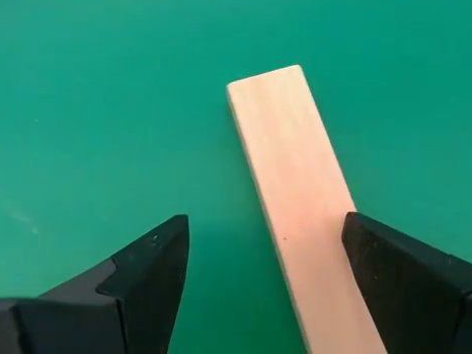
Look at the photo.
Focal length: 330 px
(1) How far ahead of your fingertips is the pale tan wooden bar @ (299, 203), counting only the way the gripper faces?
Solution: about 1.2 cm
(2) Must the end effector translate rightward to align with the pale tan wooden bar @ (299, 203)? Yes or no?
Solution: yes
